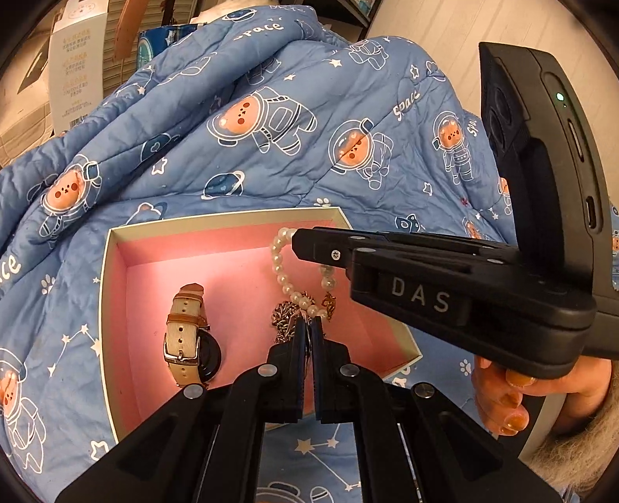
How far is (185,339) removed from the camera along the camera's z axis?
103 mm

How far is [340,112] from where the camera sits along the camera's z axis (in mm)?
250

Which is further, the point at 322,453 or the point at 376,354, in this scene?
the point at 376,354

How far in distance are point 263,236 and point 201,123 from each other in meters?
0.155

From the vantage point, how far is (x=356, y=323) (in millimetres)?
204

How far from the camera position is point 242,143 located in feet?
0.744

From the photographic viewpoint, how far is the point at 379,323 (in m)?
0.183

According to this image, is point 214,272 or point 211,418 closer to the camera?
point 211,418

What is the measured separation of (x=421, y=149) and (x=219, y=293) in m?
0.360

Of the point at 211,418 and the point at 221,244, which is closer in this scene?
the point at 211,418

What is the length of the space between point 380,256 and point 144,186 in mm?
250

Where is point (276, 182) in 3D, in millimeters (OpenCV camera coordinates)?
(-38, -79, 264)

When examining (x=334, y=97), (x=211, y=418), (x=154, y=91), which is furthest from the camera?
(x=334, y=97)

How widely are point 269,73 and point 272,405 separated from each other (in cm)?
35.5

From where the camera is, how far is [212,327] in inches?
6.40

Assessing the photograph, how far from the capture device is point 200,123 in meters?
0.229

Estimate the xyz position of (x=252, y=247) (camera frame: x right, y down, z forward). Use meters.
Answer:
(-0.052, -0.003, 0.218)

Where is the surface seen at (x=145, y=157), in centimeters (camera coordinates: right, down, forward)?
(-17.0, -9.9, 19.3)

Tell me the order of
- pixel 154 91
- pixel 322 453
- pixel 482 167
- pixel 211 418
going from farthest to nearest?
pixel 482 167
pixel 154 91
pixel 322 453
pixel 211 418

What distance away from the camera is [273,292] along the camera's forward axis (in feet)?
0.649

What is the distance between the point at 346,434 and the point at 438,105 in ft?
1.439

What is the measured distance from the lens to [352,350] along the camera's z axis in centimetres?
18.6

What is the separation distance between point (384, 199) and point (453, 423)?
1.030 feet
